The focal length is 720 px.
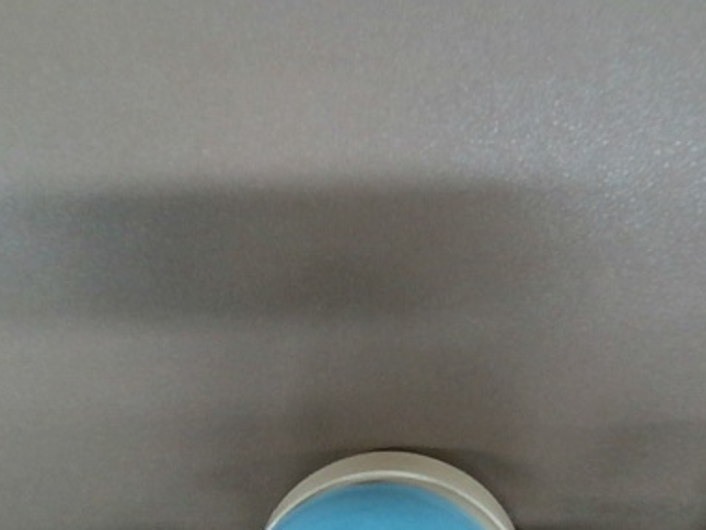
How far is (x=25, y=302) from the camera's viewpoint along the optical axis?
0.17 metres

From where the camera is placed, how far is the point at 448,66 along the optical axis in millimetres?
153

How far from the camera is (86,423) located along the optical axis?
0.17m

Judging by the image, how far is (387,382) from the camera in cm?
16.0

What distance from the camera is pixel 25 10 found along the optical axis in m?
0.17

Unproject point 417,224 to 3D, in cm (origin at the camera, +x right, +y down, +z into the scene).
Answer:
(1.4, -0.9, 15.7)

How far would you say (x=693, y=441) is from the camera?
15.1 centimetres

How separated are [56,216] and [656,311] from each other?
0.13 metres

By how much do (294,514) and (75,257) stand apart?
0.249 ft

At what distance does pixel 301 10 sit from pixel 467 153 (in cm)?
4.5

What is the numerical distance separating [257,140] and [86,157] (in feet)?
0.12

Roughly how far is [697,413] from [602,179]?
5.6 centimetres

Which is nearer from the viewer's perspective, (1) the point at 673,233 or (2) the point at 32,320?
(1) the point at 673,233

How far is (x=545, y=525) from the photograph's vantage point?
0.16 m

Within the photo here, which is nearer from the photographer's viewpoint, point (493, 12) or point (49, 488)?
point (493, 12)

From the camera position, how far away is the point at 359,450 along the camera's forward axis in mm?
162

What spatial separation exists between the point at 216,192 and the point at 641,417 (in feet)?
0.35

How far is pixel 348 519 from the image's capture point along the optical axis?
0.13m

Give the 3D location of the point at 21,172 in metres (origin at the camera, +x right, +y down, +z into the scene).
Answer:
(-0.072, -0.020, 0.168)

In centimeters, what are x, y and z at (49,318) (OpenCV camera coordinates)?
(-6.8, 1.3, 16.9)
